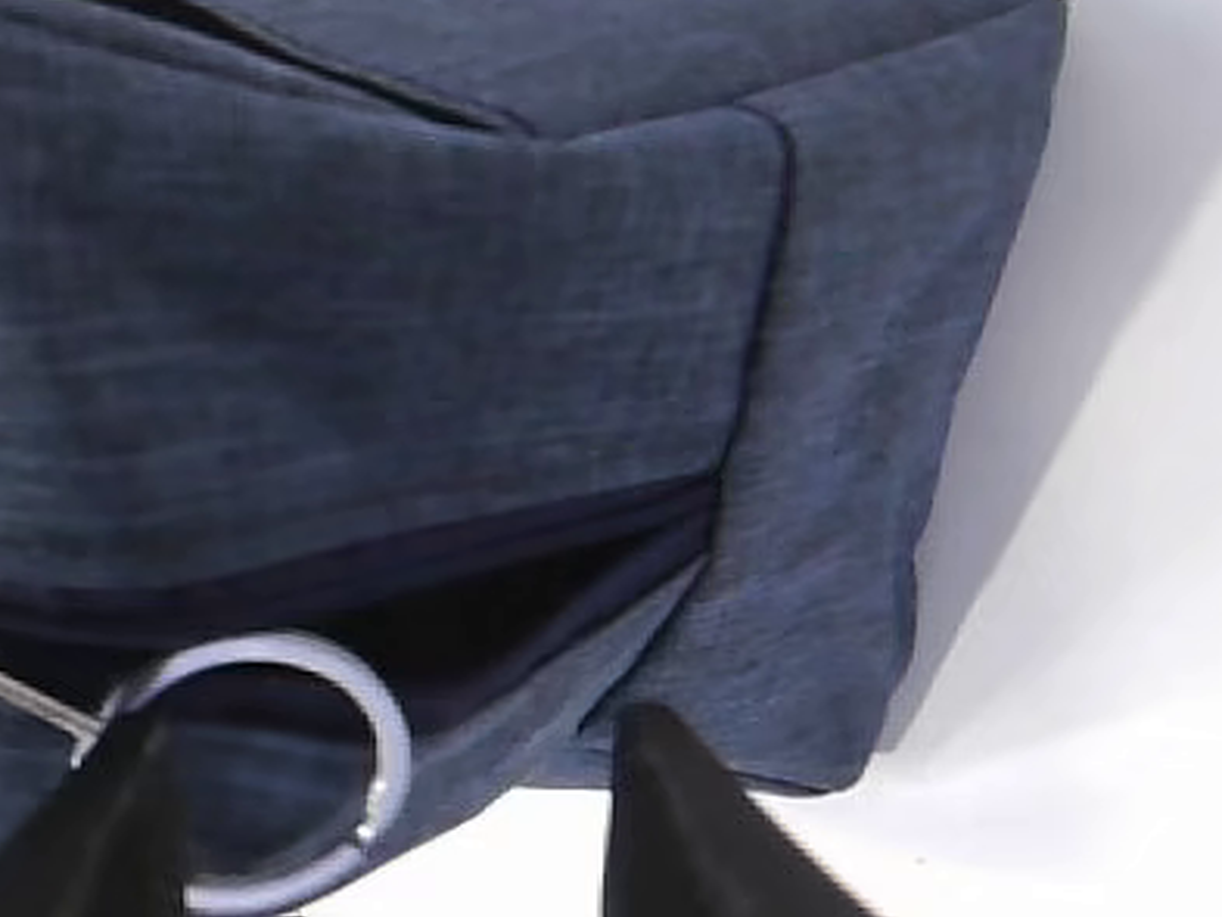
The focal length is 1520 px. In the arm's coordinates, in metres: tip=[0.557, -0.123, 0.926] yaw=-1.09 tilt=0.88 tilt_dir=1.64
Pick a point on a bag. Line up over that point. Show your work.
Bag: at (119, 240)
Spot straight below the gripper: (1151, 582)
Gap right in the image ≈ -0.022 m
Gap up in the image ≈ 0.046 m
Image right, in the arm's axes = (cos(yaw), sin(yaw)) = (cos(-1.09), sin(-1.09)) = (0.462, -0.887)
Image up, in the arm's axes = (-sin(yaw), cos(yaw)) = (0.887, 0.462)
Move = gap right · image right + gap up · image up = -0.022 · (0.462, -0.887) + 0.046 · (0.887, 0.462) = (0.031, 0.041) m
New position = tip + move = (0.557, -0.123) + (0.031, 0.041) = (0.588, -0.082) m
Length of the move = √(0.031² + 0.041²) = 0.051 m
Lined up before moving (within 0.02 m)? 0.051 ≥ 0.02, so no
